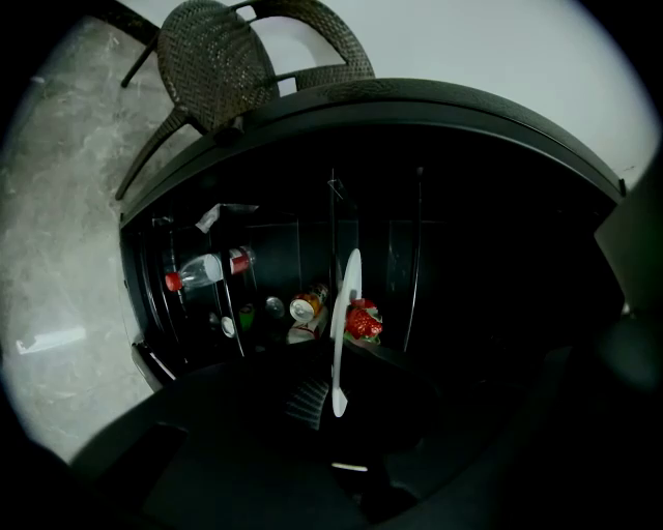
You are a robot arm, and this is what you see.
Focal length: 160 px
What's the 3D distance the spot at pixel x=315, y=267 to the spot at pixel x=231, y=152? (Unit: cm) 33.0cm
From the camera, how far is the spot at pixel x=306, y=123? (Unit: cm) 6.8cm
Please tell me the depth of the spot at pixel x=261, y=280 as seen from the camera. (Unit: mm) 434mm
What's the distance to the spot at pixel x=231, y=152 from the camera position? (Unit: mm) 82mm
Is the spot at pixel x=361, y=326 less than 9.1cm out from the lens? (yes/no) no
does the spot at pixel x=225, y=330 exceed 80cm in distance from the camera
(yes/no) no
